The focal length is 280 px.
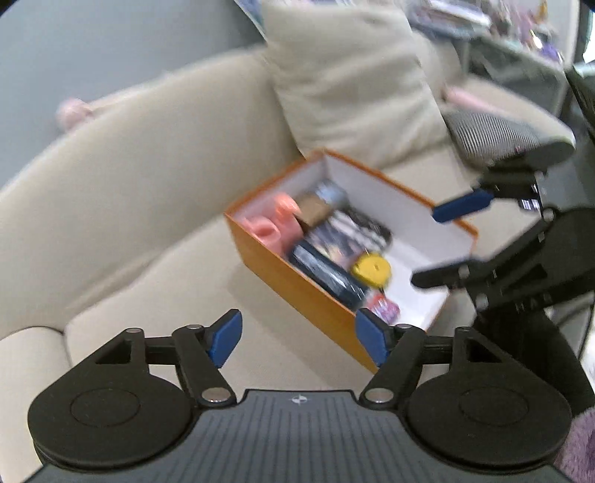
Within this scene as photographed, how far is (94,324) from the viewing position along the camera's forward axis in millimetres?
414

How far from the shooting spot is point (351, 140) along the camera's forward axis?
0.519 m

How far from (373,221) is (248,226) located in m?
0.211

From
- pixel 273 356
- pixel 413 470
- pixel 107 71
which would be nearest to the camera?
pixel 413 470

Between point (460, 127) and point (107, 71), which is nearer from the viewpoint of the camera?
point (107, 71)

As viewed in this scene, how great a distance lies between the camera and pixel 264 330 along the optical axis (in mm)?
384

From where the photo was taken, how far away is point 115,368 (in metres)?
0.061

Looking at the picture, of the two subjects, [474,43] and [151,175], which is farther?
[474,43]

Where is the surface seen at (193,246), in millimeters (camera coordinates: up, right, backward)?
(4, -202, -500)

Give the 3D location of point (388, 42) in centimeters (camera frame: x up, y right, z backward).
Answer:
(45.0, 19.4, -45.8)

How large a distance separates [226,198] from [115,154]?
0.808ft

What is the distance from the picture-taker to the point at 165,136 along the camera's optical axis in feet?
1.438

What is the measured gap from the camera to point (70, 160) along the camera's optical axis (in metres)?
0.354

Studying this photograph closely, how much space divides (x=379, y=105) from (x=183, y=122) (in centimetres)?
40.0

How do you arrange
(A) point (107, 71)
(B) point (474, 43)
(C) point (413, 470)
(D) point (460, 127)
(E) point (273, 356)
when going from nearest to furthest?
(C) point (413, 470)
(E) point (273, 356)
(A) point (107, 71)
(D) point (460, 127)
(B) point (474, 43)

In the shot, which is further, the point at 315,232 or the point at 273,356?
the point at 315,232

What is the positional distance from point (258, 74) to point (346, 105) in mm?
195

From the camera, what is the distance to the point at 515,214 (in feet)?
1.519

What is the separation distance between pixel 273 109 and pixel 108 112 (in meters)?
0.343

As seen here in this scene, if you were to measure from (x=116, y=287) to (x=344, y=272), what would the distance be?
0.439 meters

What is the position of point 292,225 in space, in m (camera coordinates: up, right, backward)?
(0.036, -0.012, -0.426)

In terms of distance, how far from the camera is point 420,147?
0.578m

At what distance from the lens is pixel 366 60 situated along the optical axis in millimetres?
454
